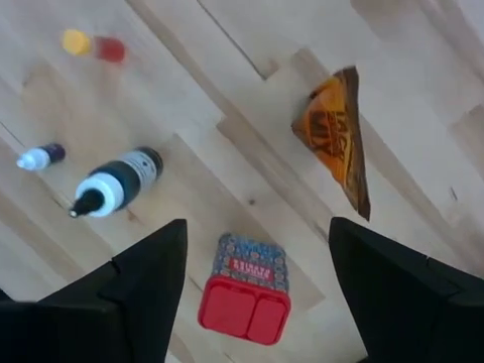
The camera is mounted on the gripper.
how far the white cap at (33, 160) from gripper fingers
No need to be exact.
24 centimetres in a straight line.
